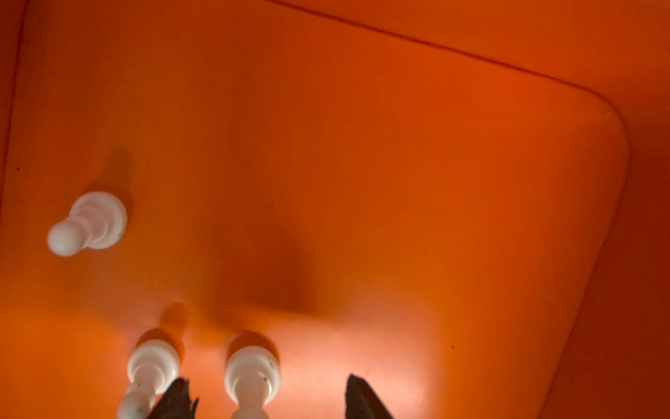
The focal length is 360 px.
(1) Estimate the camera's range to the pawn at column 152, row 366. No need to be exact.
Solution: That's 10 centimeters.
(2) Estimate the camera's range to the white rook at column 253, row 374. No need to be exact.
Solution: That's 11 centimeters.
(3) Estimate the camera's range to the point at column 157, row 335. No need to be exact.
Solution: That's 11 centimeters.
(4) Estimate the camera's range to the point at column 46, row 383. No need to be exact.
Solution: That's 11 centimeters.
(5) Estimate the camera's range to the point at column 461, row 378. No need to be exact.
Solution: That's 13 centimeters.
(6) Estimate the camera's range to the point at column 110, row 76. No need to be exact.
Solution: That's 9 centimeters.
